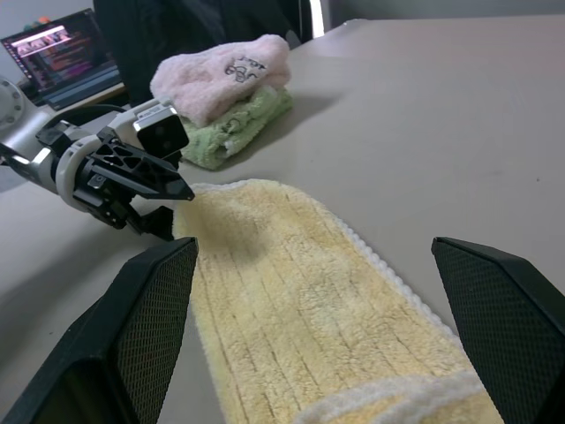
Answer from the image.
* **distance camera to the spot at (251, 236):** 27.1 cm.
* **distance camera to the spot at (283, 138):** 41.8 cm.
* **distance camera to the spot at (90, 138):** 28.5 cm.
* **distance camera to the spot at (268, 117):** 43.4 cm.
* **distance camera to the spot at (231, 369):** 20.0 cm.
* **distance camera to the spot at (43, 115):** 31.0 cm.
